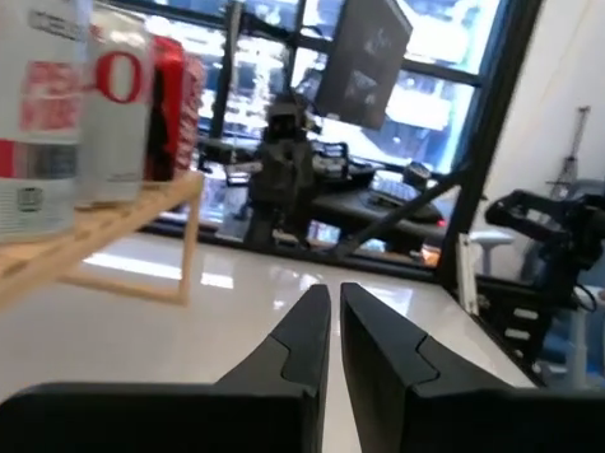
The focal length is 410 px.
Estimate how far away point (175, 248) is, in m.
0.701
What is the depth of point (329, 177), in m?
1.137
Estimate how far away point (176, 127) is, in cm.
34.8
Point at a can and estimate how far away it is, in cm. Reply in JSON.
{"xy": [10, 40], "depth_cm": 16.3}
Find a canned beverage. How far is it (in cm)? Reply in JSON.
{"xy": [180, 78], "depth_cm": 33.5}
